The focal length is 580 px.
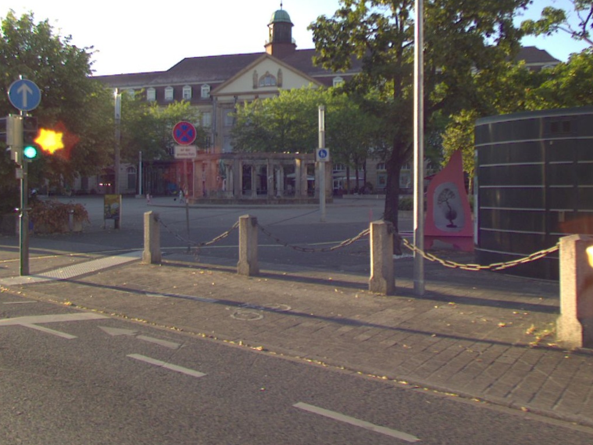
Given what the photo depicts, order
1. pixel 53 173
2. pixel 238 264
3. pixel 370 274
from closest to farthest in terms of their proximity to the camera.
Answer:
1. pixel 370 274
2. pixel 238 264
3. pixel 53 173

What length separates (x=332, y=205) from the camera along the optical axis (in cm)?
4323

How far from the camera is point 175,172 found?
7513 centimetres

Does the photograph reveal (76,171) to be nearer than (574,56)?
Yes

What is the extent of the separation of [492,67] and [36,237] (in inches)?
582

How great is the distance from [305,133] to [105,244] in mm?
57352

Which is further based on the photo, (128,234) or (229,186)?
(229,186)

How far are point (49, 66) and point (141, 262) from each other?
9.65 m

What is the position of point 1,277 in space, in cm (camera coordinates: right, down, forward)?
(-583, 106, 1115)

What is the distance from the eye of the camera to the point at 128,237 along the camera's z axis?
1922cm

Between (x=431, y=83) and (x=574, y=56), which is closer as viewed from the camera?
(x=431, y=83)

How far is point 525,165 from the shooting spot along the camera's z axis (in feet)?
32.0

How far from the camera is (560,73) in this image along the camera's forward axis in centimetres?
2357

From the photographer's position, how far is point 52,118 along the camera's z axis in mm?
17905

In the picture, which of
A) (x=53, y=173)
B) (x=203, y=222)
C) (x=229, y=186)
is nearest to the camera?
(x=53, y=173)

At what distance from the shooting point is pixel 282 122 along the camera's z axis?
63.0 metres

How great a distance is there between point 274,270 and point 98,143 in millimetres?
11190

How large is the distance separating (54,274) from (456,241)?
29.9 feet

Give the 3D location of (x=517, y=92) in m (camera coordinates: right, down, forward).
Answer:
(5.36, -3.11, 14.43)

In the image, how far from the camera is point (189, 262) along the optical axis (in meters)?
12.3

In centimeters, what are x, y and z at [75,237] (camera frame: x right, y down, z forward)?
(-747, 49, 1917)

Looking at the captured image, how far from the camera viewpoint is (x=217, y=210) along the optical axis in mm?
36647

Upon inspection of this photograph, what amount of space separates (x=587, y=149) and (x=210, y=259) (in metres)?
7.71
